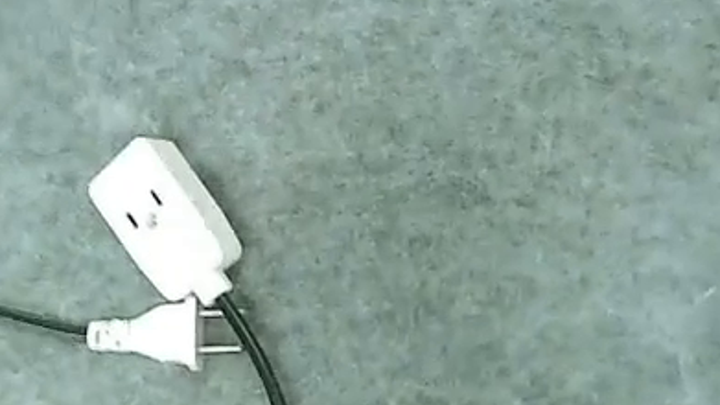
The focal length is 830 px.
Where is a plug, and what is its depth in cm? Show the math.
Pixel: (150, 196)
Opposite edges: (120, 153), (219, 295)
Apparent size = √((219 − 120)² + (295 − 153)²) = 173 px
Physical size ≈ 5.2 cm
Depth = focal length × physical size ÷ apparent size = 830 × 5.2 ÷ 173 = 24.9 cm
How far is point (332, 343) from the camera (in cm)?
25.7
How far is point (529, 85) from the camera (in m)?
0.265
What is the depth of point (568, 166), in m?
0.265
